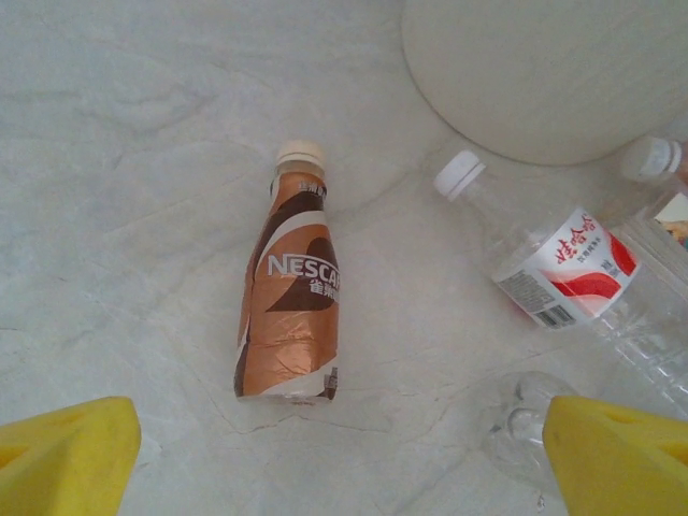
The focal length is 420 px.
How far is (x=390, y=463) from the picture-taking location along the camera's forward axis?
0.261 meters

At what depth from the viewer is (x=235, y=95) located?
1.031 ft

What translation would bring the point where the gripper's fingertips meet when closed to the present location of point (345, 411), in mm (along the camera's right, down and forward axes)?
(4, 61, 174)

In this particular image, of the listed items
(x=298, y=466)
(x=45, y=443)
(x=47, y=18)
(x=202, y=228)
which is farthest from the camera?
(x=47, y=18)

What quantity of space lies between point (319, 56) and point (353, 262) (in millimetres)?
167

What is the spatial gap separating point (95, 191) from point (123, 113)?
0.206 ft

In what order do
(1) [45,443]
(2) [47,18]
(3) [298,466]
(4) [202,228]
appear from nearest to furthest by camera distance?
(1) [45,443] → (3) [298,466] → (4) [202,228] → (2) [47,18]

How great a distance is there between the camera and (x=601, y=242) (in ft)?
0.778

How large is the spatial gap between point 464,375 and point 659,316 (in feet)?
0.378

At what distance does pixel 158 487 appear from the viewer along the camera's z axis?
249 mm

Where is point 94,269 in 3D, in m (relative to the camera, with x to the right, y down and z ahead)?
(-0.161, 0.006, 0.277)

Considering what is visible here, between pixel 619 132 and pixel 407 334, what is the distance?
18.6cm

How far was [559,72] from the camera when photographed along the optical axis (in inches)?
8.54

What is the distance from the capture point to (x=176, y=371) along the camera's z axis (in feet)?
0.870

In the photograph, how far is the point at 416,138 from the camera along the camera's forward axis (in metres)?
0.316

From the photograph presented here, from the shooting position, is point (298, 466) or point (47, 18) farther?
point (47, 18)

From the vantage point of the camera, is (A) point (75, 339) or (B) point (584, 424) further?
(A) point (75, 339)

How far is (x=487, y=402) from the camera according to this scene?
27.2 cm

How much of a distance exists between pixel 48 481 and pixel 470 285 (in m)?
0.264

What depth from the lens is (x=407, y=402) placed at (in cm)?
27.0

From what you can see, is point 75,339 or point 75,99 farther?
point 75,99

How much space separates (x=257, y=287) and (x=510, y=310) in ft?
0.570

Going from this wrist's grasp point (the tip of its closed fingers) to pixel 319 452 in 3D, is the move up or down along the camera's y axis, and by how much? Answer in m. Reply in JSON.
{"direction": "down", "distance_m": 0.084}

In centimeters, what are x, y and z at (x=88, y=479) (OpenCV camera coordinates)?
(-4.6, 4.0, 7.6)

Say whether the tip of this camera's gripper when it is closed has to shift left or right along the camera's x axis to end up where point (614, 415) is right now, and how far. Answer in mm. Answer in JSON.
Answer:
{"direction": "right", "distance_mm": 52}

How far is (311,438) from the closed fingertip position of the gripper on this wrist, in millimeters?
186

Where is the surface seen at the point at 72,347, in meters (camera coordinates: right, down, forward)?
(-0.168, 0.056, 0.265)
